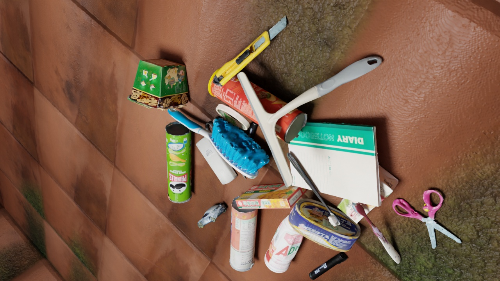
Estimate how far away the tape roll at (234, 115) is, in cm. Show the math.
Edge pixels: (216, 106), (249, 127)
Actual size across the view ≈ 8.8 cm
Size in the image = √((249 − 216)² + (127 − 106)²) = 39 px
Focal length ≈ 360 px
Distance = focal length × actual size ÷ size in the image = 360 × 8.8 ÷ 39 = 81.2 cm
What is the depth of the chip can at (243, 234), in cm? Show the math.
Edge pixels: (238, 196), (236, 270)
Actual size across the view ≈ 19.8 cm
Size in the image = √((238 − 236)² + (270 − 196)²) = 74 px
Distance = focal length × actual size ÷ size in the image = 360 × 19.8 ÷ 74 = 96.3 cm
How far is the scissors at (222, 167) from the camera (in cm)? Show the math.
Edge pixels: (207, 122), (247, 178)
Actual size across the view ≈ 17.6 cm
Size in the image = √((247 − 207)² + (178 − 122)²) = 69 px
Distance = focal length × actual size ÷ size in the image = 360 × 17.6 ÷ 69 = 91.8 cm
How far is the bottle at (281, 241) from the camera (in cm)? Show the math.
Edge pixels: (288, 215), (264, 263)
Actual size across the view ≈ 12.9 cm
Size in the image = √((288 − 264)² + (263 − 215)²) = 54 px
Distance = focal length × actual size ÷ size in the image = 360 × 12.9 ÷ 54 = 86.0 cm
